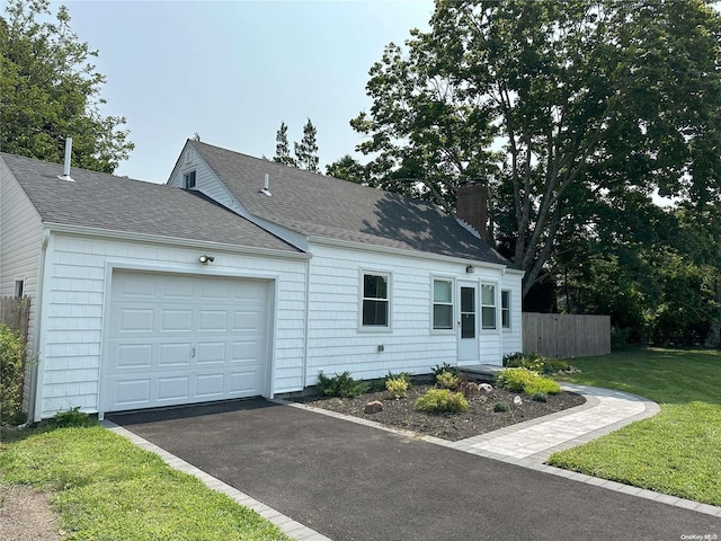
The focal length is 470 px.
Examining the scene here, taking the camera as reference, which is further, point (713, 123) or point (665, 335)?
point (665, 335)

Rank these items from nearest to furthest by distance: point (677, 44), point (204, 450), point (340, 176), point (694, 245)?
point (204, 450) → point (677, 44) → point (694, 245) → point (340, 176)

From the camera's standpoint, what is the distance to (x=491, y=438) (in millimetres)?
6742

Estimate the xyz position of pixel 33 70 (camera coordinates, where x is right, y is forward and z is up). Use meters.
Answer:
(-17.78, 25.62, 10.87)

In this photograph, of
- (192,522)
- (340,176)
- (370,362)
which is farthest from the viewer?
(340,176)

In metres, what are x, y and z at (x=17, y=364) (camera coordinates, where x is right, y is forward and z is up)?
(-4.67, 6.41, -1.28)

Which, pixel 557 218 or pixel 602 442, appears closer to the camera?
pixel 602 442

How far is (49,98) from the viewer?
25609mm

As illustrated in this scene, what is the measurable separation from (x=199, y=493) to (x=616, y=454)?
190 inches

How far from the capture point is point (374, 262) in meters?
11.3

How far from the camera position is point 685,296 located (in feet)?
81.1

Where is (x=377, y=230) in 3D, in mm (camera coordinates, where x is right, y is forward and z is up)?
(479, 12922, 1096)

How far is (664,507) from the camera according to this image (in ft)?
14.1

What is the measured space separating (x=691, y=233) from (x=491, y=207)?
879 centimetres

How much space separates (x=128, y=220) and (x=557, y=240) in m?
21.7

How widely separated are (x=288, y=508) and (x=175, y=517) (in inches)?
37.5

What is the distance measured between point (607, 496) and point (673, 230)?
1969 centimetres

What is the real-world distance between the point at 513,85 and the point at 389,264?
13.9 metres

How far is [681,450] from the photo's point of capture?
5.95 m

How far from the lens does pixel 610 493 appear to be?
4.66 m

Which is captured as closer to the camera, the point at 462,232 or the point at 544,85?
the point at 462,232

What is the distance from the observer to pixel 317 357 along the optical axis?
1003cm

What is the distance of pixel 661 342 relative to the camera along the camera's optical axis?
28328mm
